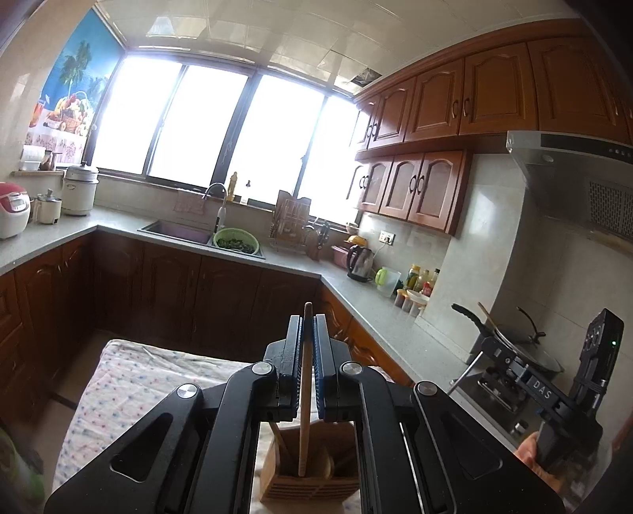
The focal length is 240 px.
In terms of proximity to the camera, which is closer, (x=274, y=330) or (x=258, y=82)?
(x=274, y=330)

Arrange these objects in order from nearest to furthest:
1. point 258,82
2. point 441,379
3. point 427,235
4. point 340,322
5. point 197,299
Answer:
point 441,379 → point 340,322 → point 197,299 → point 427,235 → point 258,82

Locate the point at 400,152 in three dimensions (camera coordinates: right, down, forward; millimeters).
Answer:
(604, -676, 1359)

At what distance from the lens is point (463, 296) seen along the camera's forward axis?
34.18 inches

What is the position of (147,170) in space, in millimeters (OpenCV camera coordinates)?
(-1318, -752, 1648)

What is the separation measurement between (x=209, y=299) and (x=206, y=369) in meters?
0.91

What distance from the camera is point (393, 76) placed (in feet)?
4.14

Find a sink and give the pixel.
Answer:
(177, 231)

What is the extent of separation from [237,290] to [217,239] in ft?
1.29

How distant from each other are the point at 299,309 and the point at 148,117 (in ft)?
6.61

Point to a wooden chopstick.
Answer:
(304, 395)

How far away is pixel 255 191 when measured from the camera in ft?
6.46

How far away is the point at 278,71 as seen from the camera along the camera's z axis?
1.67 meters

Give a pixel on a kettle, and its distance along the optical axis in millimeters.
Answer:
(359, 263), 1615 millimeters

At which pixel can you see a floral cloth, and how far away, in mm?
(130, 387), 351 mm

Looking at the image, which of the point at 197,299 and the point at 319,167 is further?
the point at 319,167

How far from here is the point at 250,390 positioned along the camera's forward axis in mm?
64

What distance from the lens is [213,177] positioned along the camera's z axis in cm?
183.6

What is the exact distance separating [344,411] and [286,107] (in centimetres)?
226.9

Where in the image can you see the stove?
(499, 391)

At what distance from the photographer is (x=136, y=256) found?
115.3cm

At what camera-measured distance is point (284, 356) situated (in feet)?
0.28

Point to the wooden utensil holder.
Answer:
(313, 474)
